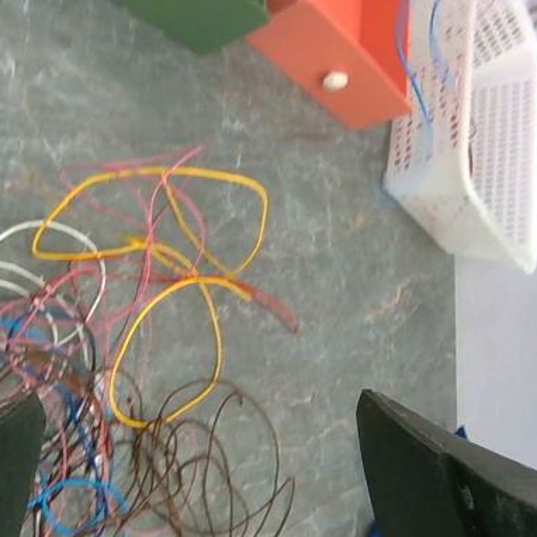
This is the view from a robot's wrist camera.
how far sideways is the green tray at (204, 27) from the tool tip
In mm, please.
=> The side-to-side move that centers the gripper on the green tray is 2 mm to the right.
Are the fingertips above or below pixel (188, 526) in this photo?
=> The fingertips appear above pixel (188, 526) in the photo.
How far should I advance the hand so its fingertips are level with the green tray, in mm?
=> The fingertips would draw level with the green tray after a forward move of 331 mm.
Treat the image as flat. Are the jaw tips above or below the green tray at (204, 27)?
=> In the image, the jaw tips are below the green tray at (204, 27).
